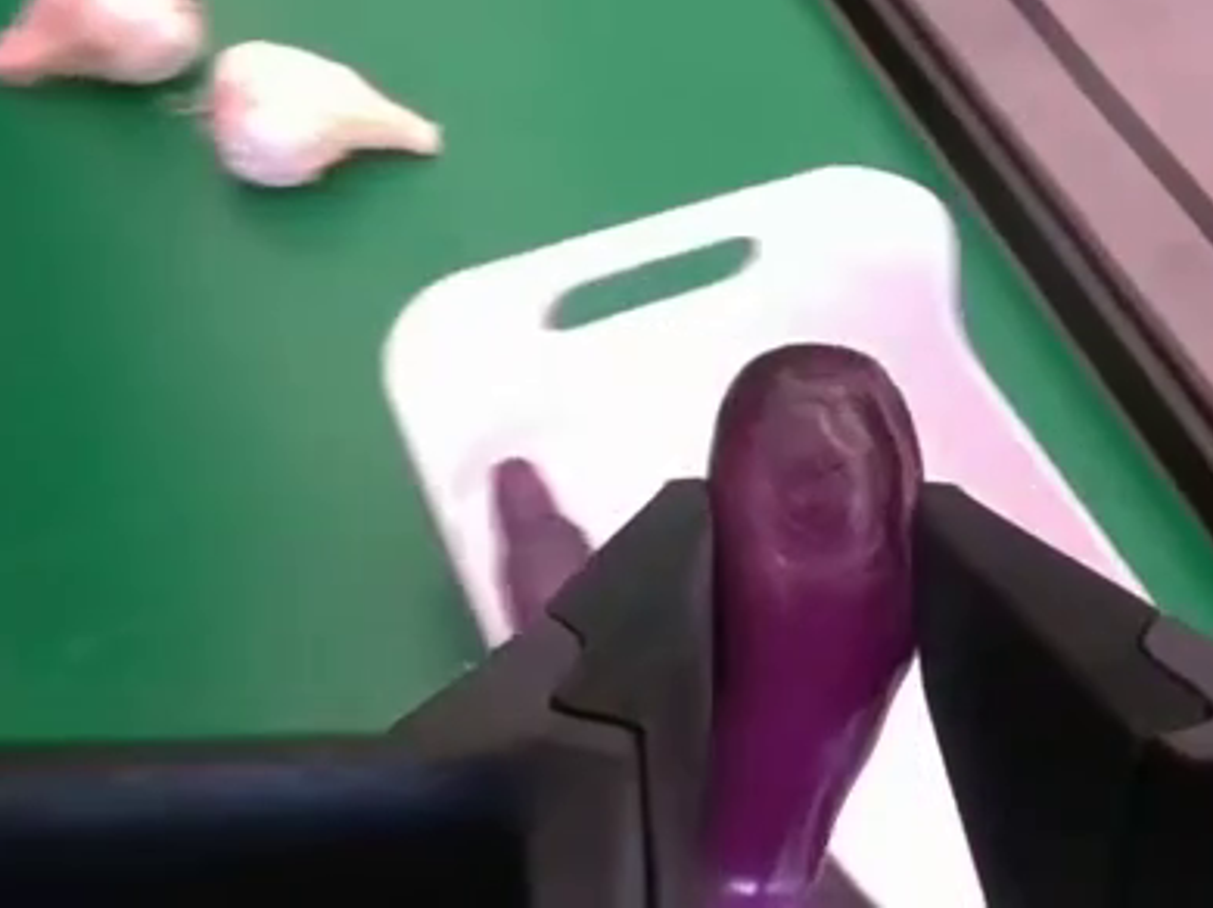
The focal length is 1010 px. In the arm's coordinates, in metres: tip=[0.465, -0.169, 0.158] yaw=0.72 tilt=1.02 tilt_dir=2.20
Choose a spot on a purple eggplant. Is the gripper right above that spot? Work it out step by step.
Purple eggplant: pixel (807, 583)
Spot straight below the gripper: (810, 523)
Offset right in the image ≈ -0.002 m
Offset up in the image ≈ -0.010 m
Image right, in the arm's axes = (cos(yaw), sin(yaw)) = (cos(0.72), sin(0.72)) = (0.752, 0.659)
Image up, in the arm's axes = (-sin(yaw), cos(yaw)) = (-0.659, 0.752)
Move = offset right * image right + offset up * image up = -0.002 * (0.752, 0.659) + (-0.010) * (-0.659, 0.752) = (0.005, -0.009) m
Goal = tip + move = (0.465, -0.169) + (0.005, -0.009) = (0.470, -0.178) m
Length of the move = sqrt(0.005^2 + (-0.009)^2) = 0.010 m
Lined up (within 0.02 m)? 0.010 < 0.02, so yes
